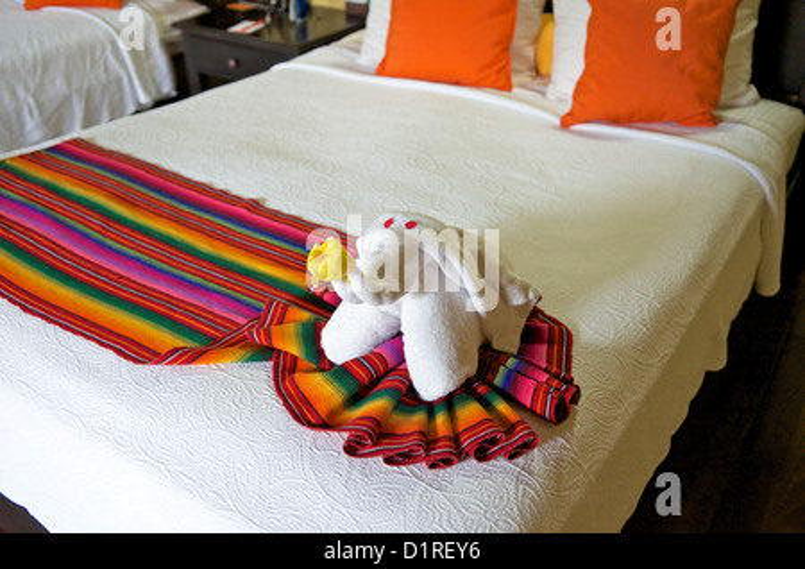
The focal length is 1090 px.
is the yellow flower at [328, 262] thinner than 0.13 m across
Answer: yes
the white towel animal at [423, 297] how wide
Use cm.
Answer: Something like 38.3 cm.
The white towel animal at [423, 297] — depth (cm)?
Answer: Its depth is about 189.5 cm.
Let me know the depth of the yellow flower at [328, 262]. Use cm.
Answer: That's 182.3 cm.
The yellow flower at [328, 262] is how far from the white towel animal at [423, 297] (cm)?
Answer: My estimate is 18.7 cm.
